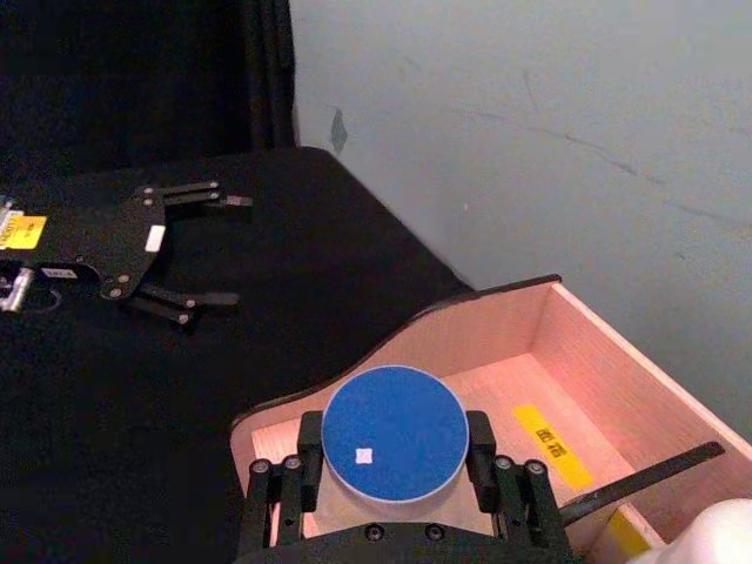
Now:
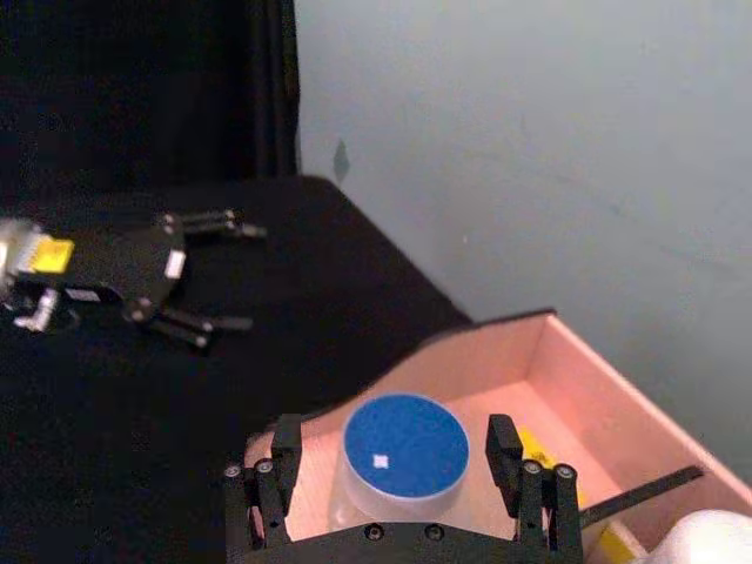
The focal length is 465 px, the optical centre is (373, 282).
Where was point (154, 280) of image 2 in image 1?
[133, 255]
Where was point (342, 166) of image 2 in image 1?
[339, 136]
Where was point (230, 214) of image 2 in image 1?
[213, 184]
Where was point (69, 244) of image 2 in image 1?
[43, 220]
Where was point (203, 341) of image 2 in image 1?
[186, 318]
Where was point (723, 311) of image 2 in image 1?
[745, 274]
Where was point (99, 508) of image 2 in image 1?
[88, 492]
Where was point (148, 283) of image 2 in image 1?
[127, 259]
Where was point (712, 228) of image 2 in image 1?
[735, 182]
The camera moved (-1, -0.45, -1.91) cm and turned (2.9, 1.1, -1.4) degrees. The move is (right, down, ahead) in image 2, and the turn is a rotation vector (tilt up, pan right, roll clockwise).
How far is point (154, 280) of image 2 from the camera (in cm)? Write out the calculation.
Same point in image 1: (133, 255)
Lens distortion: small
Without the rotation = (133, 255) rotated by (-2.9, -1.1, 1.4) degrees = (123, 272)
Parallax in x = 123 - 154 = -31 px
Pixels from centre = 123 - 373 = -250 px
Depth = (focal length * move right - pixels from centre * move ahead) / parallax = (465 * (-1) - (-250) * (-1.91)) / (-31) = (-465 - 477.5) / (-31) = -942.5 / (-31) = 30.4 cm
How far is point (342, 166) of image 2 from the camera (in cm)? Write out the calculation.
Same point in image 1: (339, 136)
Lens distortion: small
Without the rotation = (339, 136) rotated by (-2.9, -1.1, 1.4) degrees = (334, 160)
Parallax in x = 334 - 342 = -8 px, too small to triangulate
Estimated depth: about 74.3 cm
